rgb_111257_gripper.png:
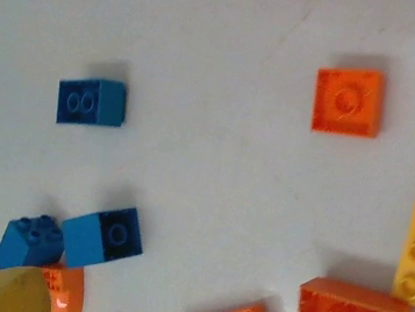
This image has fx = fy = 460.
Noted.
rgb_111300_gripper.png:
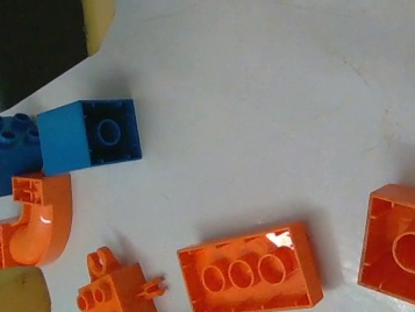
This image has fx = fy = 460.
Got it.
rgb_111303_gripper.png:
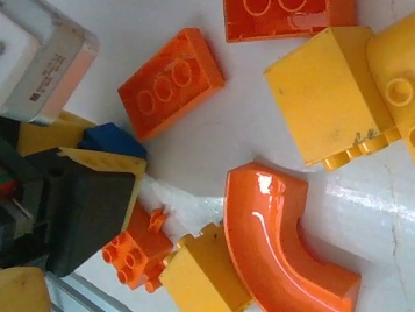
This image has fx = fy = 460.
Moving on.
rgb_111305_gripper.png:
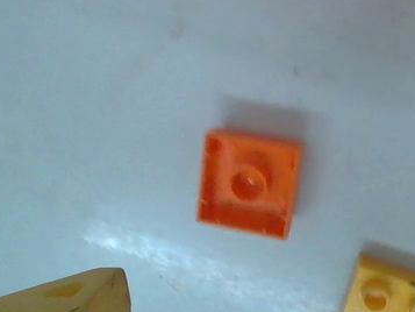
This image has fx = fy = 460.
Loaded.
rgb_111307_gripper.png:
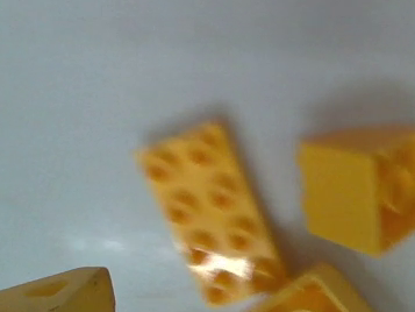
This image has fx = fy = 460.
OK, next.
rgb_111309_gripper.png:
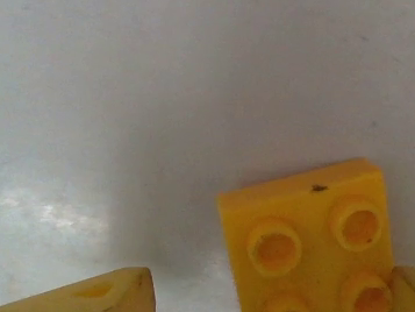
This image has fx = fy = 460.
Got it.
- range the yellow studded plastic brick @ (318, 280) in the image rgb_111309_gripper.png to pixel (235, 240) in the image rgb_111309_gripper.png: 0.7 in
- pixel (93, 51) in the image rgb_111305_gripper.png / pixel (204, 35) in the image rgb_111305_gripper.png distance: 1.7 in
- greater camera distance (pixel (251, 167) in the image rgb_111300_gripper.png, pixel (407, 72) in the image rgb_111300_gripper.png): pixel (251, 167) in the image rgb_111300_gripper.png
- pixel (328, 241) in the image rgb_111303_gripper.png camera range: 7.7 in
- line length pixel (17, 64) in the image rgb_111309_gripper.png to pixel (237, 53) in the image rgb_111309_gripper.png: 1.7 in
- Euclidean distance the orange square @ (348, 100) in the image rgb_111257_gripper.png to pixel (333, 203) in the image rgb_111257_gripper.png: 2.1 in
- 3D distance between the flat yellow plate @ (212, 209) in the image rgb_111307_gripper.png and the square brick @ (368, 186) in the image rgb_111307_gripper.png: 2.2 in
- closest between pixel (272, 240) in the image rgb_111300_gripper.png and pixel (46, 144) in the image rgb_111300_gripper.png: pixel (272, 240) in the image rgb_111300_gripper.png
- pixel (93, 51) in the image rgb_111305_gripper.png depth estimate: 6.7 in
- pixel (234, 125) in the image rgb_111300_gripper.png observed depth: 7.9 in
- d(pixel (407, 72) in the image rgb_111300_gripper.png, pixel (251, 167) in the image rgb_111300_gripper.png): 3.0 in
